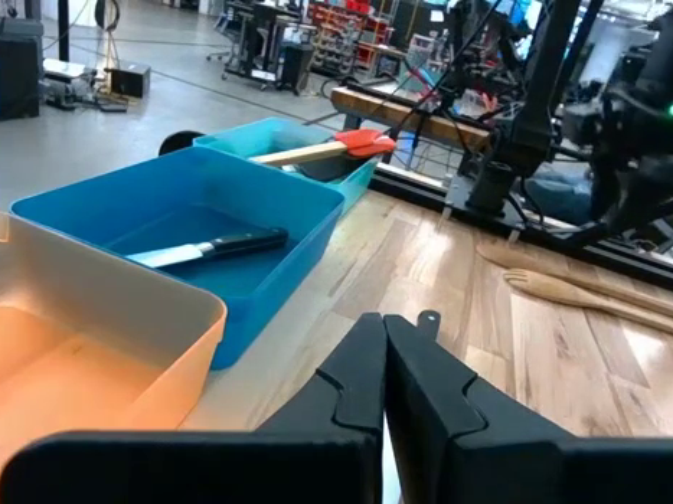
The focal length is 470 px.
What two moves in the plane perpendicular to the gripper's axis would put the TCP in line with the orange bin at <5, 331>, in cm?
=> left: 23.1 / down: 9.1
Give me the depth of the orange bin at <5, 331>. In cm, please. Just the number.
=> 30.4
